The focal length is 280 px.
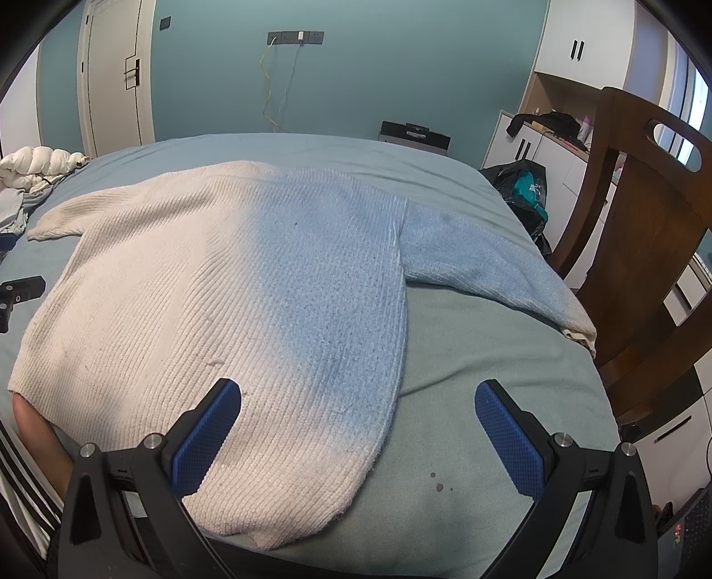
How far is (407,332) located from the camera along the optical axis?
12.27 inches

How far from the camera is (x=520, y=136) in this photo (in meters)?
1.11

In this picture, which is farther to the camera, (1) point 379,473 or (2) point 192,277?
(2) point 192,277

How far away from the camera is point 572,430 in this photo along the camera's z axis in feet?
0.79

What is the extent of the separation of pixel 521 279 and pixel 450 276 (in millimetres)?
155

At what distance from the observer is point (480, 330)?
333mm

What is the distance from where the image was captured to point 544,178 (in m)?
0.93

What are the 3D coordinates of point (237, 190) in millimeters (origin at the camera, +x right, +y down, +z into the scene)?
(-223, -188, 456)

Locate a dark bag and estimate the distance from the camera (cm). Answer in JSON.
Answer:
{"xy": [523, 186], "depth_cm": 93.3}

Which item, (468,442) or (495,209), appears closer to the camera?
(468,442)

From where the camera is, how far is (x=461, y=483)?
0.645ft

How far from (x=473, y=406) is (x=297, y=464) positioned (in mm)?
191

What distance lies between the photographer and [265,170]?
54.1 cm

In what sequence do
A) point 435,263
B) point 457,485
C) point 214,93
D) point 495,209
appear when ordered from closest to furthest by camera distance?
point 457,485 → point 435,263 → point 495,209 → point 214,93

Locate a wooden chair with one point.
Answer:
[648,231]

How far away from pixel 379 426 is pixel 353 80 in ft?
5.81

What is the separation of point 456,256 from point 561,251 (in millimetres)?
269

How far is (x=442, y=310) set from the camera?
1.137ft

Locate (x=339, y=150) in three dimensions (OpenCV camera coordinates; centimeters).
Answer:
(-4.5, -38.9, 69.3)
